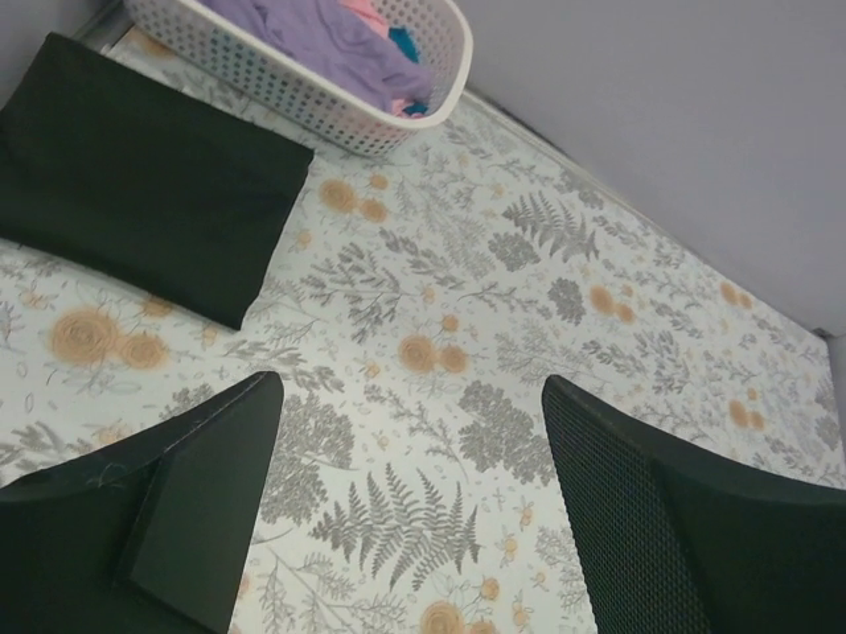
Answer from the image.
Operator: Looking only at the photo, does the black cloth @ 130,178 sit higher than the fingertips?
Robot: yes
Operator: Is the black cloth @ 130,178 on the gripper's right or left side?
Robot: left
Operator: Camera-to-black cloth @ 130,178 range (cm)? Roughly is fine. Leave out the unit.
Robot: 42
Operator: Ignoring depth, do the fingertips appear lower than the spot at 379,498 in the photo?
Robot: no
